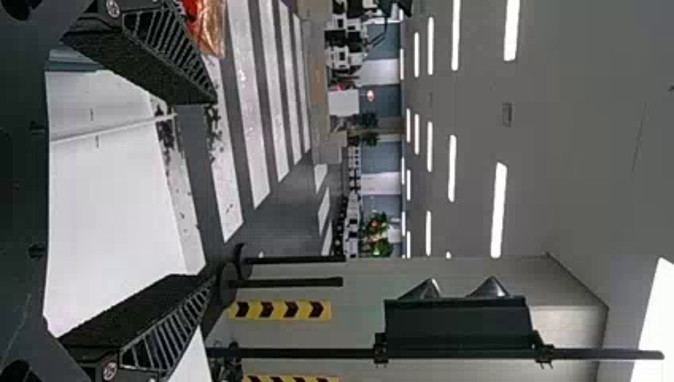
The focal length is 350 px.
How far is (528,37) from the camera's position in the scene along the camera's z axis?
130.24 inches

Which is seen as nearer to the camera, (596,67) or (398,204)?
(596,67)

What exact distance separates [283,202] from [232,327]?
79.09 inches

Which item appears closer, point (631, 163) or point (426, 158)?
point (631, 163)

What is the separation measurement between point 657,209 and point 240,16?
10.984 feet

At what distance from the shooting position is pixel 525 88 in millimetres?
3415

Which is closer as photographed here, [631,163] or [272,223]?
[631,163]

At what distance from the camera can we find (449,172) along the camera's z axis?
22.188 feet

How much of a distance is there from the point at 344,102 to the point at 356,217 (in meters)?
4.04

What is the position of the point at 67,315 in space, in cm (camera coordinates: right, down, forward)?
(-32.8, 15.4, 41.6)

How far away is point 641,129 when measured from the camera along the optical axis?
1.99 meters

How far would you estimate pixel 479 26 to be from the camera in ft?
15.46

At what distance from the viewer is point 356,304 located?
2566 mm

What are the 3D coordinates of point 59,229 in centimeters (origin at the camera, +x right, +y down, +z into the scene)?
(-33.3, 4.9, 40.9)

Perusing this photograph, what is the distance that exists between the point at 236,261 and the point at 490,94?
366.2cm

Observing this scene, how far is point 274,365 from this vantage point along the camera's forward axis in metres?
2.69

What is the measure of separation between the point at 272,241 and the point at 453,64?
4.54 m

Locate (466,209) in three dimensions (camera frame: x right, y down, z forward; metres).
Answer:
(2.109, 0.325, 5.613)

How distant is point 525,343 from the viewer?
1.68 m

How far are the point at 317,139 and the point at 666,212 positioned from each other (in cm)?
553.6

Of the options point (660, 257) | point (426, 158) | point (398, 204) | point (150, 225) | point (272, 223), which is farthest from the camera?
point (398, 204)

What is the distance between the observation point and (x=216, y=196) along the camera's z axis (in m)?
2.51

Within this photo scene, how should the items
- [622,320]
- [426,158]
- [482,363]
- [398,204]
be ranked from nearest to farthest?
[622,320] < [482,363] < [426,158] < [398,204]
